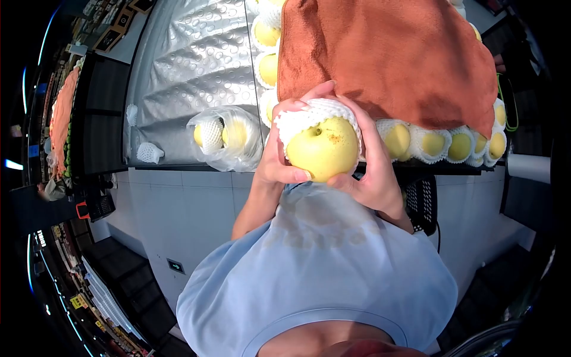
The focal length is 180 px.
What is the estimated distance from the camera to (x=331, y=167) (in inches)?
6.98

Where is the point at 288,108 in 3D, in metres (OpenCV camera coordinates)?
(0.001, -0.063, 0.178)

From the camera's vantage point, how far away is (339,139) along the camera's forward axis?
0.17m

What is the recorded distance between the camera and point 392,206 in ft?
0.73

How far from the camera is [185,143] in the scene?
54.9 centimetres

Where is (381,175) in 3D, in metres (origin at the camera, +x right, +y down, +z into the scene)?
(0.107, 0.005, 0.189)

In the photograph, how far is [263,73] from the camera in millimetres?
338

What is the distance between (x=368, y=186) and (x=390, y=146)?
0.511ft

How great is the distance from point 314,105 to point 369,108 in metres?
0.17

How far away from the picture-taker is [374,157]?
0.605ft

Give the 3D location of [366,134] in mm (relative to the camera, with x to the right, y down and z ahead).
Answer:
(85, -40, 181)

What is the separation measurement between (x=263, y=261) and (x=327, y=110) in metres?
0.18

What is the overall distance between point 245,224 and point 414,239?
0.31 metres

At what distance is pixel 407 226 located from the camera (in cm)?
29.5

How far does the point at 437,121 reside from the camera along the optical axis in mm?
259

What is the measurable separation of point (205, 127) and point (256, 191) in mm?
251

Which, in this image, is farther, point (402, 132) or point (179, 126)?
point (179, 126)

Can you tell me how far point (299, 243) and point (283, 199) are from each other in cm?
19.0

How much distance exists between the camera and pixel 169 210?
199.7cm
